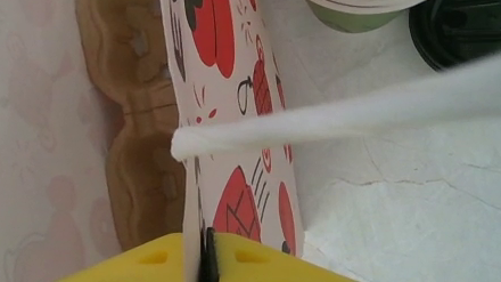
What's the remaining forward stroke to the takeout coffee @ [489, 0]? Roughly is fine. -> 20 centimeters.
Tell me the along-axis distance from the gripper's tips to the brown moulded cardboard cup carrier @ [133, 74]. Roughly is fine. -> 22 centimeters.
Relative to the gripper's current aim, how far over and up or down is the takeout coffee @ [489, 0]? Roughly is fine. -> Right by 18 centimeters and up by 0 centimeters.
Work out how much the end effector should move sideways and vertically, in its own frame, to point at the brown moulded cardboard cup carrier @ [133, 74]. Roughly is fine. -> Left by 5 centimeters and down by 6 centimeters.
